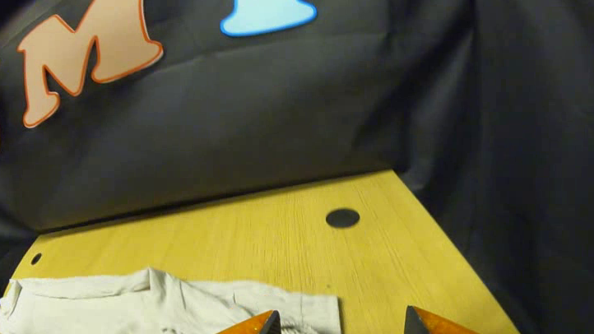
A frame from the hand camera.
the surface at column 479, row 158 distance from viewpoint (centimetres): 48.2
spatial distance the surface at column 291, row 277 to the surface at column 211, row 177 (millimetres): 289
